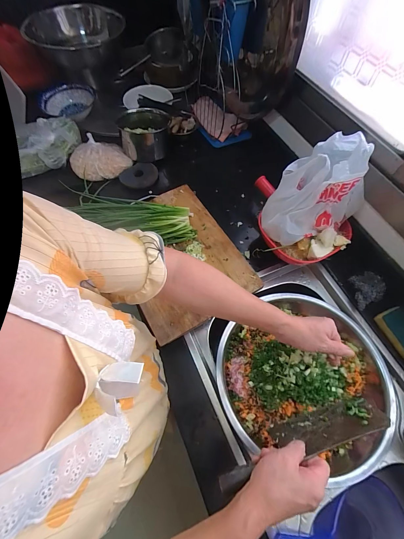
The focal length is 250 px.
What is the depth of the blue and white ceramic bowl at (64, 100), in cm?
90.0
